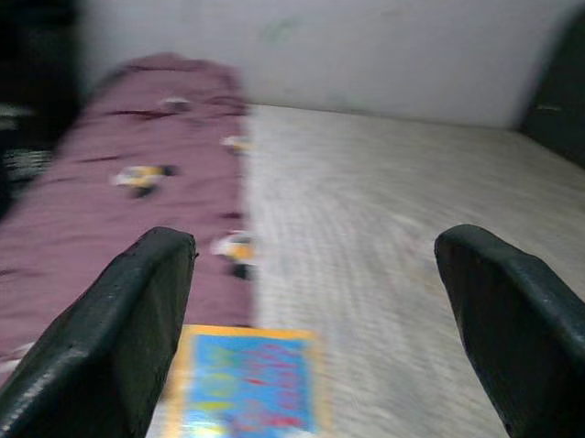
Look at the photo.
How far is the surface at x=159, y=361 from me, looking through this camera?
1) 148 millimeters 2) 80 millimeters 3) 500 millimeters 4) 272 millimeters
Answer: 2
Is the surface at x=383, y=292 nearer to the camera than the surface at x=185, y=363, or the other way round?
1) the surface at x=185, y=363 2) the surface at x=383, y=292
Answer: 1
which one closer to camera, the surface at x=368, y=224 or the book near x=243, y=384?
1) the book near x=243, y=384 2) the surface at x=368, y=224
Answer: 1
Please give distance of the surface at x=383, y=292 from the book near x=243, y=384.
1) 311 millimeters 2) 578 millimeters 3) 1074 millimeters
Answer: 1
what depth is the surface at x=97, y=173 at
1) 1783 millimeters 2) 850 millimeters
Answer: 2
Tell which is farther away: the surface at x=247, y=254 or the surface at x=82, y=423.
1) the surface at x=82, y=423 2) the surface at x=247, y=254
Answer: 2
